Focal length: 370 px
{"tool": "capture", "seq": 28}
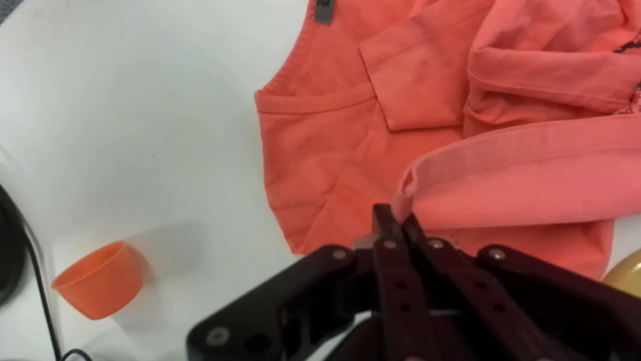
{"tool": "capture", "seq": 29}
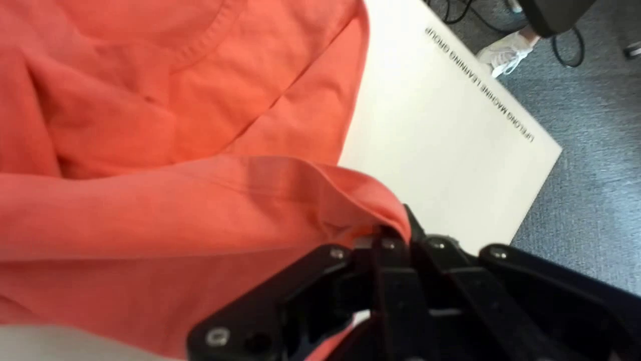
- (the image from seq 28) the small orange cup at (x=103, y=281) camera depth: 28.3 centimeters.
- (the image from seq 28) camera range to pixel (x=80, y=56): 29.7 centimeters.
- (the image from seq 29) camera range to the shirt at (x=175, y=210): 16.0 centimeters.
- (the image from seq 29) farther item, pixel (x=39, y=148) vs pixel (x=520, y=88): Pixel (x=520, y=88).
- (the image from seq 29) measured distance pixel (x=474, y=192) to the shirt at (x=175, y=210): 27.3 centimeters.
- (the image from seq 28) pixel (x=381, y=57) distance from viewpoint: 26.9 centimeters.
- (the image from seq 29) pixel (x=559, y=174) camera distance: 139.8 centimeters.
